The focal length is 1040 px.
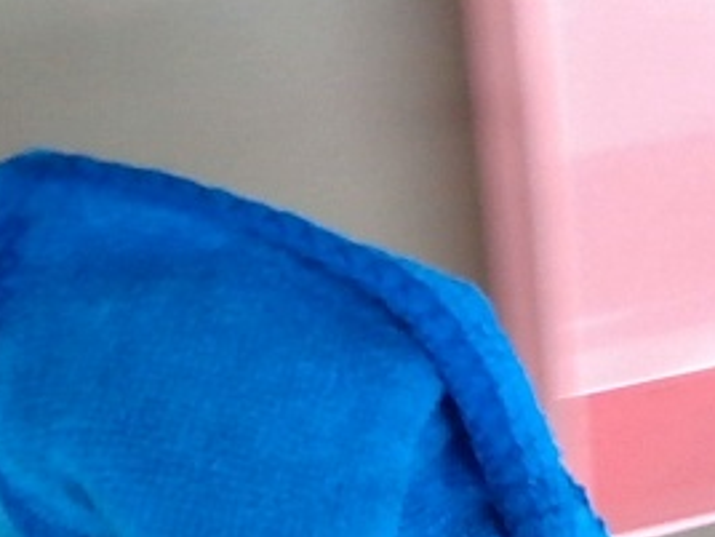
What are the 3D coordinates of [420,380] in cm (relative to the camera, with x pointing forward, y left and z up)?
(13.9, -0.8, -1.5)

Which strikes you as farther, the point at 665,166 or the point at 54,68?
the point at 665,166

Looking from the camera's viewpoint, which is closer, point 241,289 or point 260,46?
point 241,289

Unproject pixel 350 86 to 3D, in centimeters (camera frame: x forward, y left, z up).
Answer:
(41.3, 0.3, 7.1)

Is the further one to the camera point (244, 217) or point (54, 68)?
point (54, 68)

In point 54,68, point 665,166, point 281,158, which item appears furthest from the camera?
point 665,166

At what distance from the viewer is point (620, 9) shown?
0.42m

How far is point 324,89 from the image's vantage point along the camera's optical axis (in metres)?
0.41

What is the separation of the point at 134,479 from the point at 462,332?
0.05 meters

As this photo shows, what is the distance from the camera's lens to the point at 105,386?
0.14m

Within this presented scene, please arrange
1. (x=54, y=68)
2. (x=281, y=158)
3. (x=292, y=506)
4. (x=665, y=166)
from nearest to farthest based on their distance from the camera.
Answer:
1. (x=292, y=506)
2. (x=54, y=68)
3. (x=281, y=158)
4. (x=665, y=166)

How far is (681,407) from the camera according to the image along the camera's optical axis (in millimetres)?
468

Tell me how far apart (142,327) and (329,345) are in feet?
0.08

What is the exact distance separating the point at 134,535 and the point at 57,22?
0.962 ft

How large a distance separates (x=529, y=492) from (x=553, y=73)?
0.31 m

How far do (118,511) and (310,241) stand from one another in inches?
1.74

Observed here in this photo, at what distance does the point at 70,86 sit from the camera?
0.39 metres

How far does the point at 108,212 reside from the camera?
143 millimetres

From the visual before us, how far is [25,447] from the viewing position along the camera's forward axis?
14.5 cm

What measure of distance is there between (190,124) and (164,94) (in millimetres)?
15

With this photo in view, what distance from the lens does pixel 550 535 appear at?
0.14 meters

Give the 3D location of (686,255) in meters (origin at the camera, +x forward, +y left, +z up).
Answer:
(0.466, -0.147, 0.006)

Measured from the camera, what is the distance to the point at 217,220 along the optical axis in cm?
14.3
